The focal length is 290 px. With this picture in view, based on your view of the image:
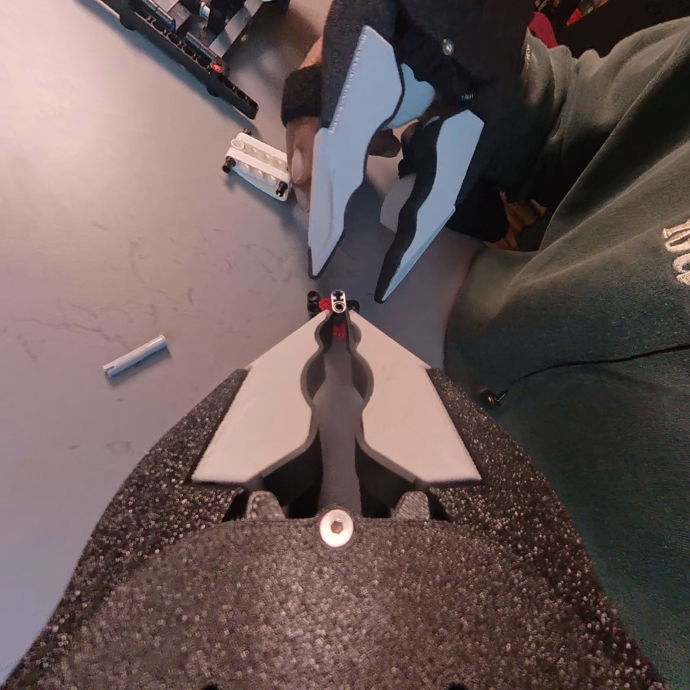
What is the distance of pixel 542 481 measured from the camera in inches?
2.53

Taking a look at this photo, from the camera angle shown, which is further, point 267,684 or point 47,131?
point 47,131

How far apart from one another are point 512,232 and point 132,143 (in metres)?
0.546

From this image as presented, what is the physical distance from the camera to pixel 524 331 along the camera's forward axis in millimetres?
205

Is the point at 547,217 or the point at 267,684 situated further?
the point at 547,217

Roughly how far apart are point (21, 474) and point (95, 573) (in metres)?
0.079

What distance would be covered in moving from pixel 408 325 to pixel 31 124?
230 millimetres

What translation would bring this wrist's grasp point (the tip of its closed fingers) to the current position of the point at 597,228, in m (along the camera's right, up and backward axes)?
(0.182, 0.070, -0.056)

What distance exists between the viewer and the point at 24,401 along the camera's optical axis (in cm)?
10.1

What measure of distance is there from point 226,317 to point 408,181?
0.432ft

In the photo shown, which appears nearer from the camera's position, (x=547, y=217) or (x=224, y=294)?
(x=224, y=294)

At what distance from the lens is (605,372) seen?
0.544ft

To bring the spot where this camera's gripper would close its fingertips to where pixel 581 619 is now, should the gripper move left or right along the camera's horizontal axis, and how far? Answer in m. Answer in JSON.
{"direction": "right", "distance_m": 0.036}

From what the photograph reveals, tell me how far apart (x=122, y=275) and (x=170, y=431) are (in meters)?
0.092

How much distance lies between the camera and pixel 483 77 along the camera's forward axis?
0.135 metres

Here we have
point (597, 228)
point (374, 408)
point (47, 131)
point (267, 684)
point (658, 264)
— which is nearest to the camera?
point (267, 684)

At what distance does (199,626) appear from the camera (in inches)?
1.62

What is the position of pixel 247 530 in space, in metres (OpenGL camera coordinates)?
(-0.017, -0.033, -0.052)

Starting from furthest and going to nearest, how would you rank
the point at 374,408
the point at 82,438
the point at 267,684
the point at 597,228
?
the point at 597,228 > the point at 82,438 > the point at 374,408 > the point at 267,684

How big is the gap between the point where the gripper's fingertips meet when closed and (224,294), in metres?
0.065

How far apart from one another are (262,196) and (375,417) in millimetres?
168

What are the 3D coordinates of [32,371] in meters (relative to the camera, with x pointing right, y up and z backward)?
(-0.112, -0.009, -0.104)

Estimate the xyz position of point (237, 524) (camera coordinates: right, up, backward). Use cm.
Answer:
(-1.9, -3.2, -5.2)

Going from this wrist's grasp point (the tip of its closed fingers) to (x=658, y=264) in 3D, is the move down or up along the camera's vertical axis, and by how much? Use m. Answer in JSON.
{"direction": "up", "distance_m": 0.030}

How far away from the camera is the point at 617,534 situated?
14.9cm

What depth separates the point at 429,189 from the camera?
0.149 meters

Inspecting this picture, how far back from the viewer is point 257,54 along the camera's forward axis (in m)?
0.221
